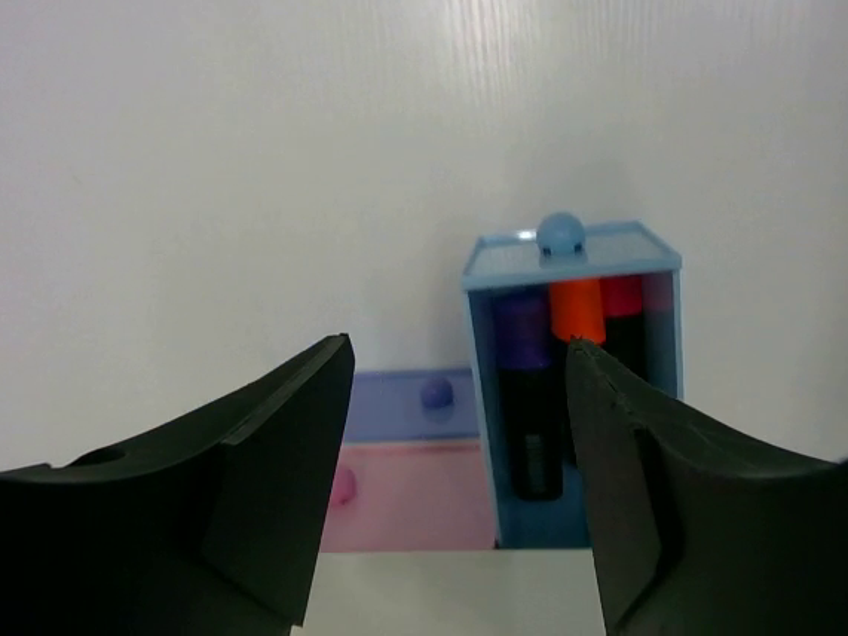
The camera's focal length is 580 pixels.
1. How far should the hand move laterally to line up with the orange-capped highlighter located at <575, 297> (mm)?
Right 46mm
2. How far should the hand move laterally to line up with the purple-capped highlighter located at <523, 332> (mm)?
Right 26mm
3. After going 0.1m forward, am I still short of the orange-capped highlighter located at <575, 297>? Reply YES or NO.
NO
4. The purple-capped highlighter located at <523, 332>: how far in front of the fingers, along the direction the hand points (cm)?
6.6cm
